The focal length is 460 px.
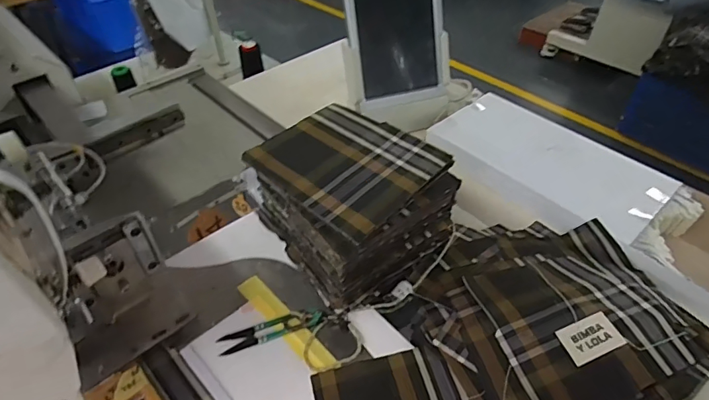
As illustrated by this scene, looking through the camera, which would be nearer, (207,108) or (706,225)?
(706,225)

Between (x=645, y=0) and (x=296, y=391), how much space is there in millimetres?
2314

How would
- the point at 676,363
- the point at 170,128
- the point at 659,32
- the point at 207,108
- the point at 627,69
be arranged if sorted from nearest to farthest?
the point at 676,363
the point at 170,128
the point at 207,108
the point at 659,32
the point at 627,69

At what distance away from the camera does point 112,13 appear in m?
1.588

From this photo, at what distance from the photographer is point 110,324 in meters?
0.470

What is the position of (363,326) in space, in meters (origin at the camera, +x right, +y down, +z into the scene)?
(0.009, 0.129, 0.475)

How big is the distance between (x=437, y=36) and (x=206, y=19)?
0.581 m

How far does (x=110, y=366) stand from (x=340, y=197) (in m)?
0.266

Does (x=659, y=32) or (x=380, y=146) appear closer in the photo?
(x=380, y=146)

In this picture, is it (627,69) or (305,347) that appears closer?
(305,347)

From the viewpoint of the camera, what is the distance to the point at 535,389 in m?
0.421

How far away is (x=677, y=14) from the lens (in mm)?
2005

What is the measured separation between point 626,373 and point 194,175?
1.825ft

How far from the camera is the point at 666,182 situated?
1.957 feet

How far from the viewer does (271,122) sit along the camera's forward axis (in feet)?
2.459

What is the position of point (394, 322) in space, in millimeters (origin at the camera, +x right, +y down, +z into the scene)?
(42, 128, 484)

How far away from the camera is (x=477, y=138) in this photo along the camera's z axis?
65.5 centimetres

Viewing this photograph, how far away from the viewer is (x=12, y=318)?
0.247m

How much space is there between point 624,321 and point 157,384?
436 mm

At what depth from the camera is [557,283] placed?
475 mm

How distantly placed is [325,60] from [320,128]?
41.8 cm

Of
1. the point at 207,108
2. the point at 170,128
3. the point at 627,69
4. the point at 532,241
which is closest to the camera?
the point at 532,241

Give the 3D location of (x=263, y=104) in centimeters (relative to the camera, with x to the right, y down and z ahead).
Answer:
(-18.2, -19.0, 92.6)
